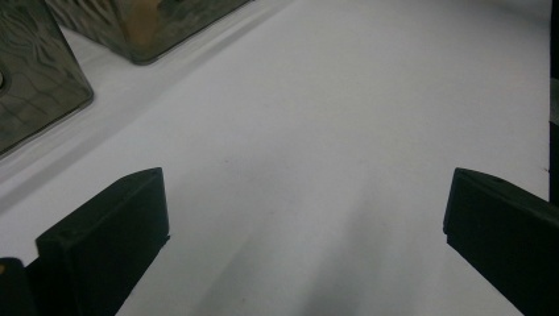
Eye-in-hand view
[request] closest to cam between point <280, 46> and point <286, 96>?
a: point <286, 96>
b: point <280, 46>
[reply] a
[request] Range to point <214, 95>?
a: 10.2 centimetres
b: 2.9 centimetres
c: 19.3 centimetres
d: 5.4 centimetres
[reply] c
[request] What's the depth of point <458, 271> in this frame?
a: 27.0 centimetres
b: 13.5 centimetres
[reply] b
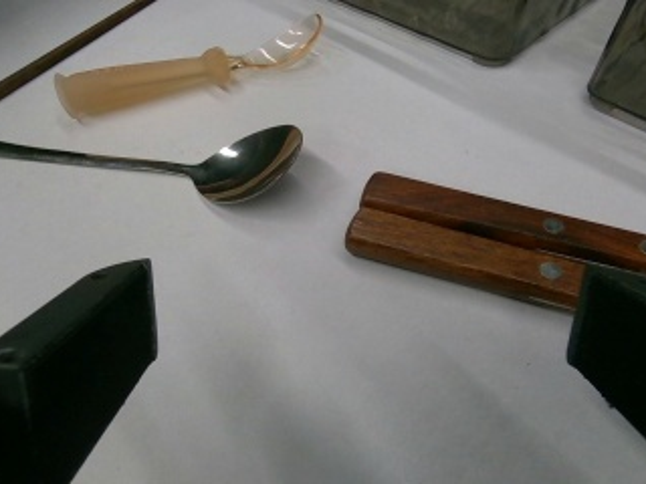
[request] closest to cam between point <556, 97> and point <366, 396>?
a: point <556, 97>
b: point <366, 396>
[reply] b
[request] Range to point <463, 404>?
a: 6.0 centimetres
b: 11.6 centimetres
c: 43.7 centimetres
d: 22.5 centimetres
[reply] b
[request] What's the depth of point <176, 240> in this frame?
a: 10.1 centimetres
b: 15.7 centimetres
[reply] b
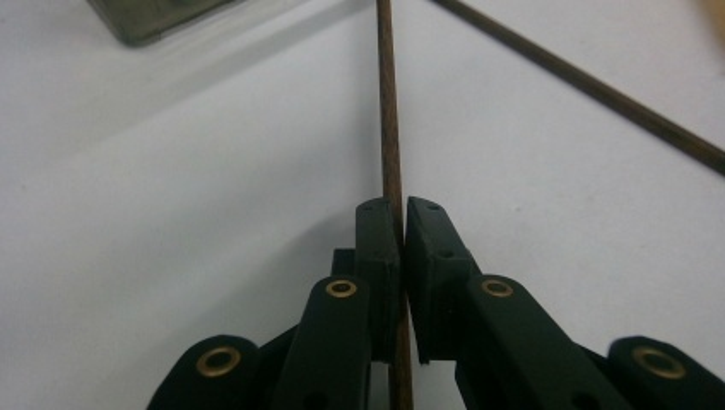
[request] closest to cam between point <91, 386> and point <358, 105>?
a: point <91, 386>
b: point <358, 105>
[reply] a
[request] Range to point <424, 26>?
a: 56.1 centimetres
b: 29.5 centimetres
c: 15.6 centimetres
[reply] c
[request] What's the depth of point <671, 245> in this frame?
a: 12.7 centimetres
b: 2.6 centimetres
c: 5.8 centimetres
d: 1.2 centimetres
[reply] a
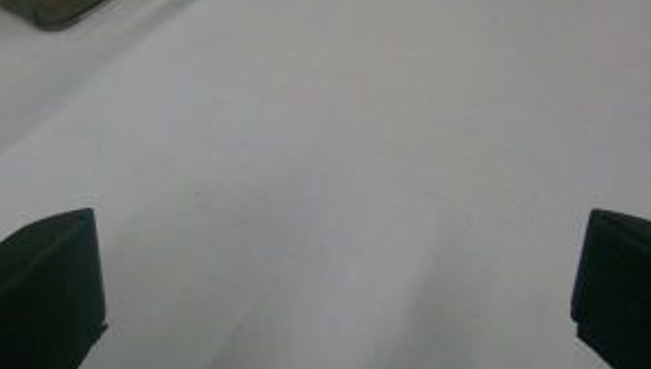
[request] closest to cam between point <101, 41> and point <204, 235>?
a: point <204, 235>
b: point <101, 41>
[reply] a
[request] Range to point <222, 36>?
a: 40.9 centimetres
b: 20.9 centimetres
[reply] b
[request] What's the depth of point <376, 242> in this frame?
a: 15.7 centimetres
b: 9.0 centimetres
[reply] a
